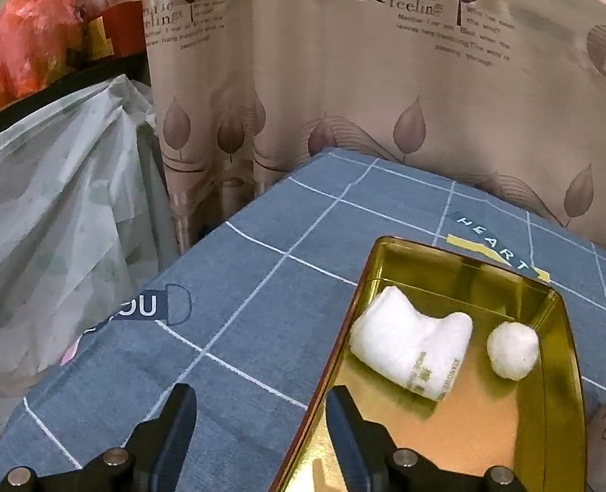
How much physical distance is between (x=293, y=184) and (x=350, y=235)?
112 mm

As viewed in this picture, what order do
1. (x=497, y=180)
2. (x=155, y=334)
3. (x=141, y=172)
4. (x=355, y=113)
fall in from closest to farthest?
(x=155, y=334)
(x=497, y=180)
(x=355, y=113)
(x=141, y=172)

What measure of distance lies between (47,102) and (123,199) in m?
0.254

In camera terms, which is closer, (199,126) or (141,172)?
(199,126)

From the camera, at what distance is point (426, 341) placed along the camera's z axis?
206 mm

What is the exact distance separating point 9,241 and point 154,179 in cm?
32.2

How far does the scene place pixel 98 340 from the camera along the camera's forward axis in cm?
22.1

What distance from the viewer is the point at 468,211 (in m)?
0.412

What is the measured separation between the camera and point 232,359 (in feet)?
0.750

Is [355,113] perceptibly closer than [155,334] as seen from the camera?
No

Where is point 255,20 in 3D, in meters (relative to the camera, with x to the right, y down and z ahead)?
(-0.055, -0.334, 0.412)

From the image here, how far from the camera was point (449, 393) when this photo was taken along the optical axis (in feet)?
0.682

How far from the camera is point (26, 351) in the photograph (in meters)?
0.474

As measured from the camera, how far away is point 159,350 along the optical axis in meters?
0.226

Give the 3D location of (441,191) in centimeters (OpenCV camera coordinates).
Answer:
(19.6, -8.2, 44.8)

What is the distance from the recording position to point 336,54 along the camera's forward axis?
46.0 cm

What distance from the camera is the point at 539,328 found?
23.9cm

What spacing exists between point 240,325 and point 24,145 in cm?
51.4

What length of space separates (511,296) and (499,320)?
0.024m

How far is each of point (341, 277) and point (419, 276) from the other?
71 millimetres

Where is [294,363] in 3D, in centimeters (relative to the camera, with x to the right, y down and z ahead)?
(-0.5, 8.3, 23.0)

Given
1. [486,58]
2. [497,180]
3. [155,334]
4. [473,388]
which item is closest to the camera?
[473,388]

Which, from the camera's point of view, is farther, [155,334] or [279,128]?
[279,128]
